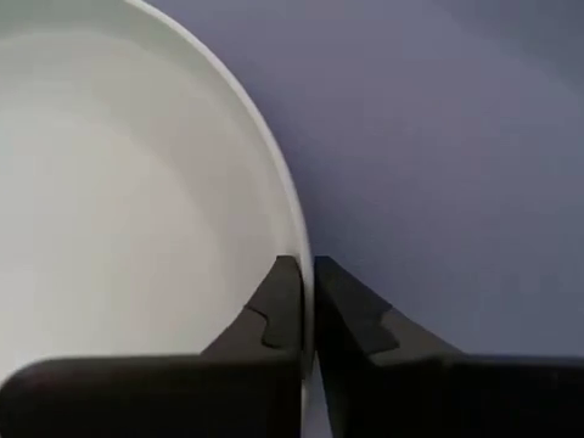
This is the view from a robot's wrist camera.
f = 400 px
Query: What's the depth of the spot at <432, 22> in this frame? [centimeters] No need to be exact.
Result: 12 centimeters
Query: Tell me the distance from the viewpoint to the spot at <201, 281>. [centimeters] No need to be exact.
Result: 12 centimeters
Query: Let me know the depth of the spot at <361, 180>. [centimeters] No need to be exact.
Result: 12 centimeters
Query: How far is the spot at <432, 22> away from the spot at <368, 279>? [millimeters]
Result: 80 millimeters
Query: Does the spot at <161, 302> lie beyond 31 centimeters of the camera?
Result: no
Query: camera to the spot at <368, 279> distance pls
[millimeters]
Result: 120 millimeters
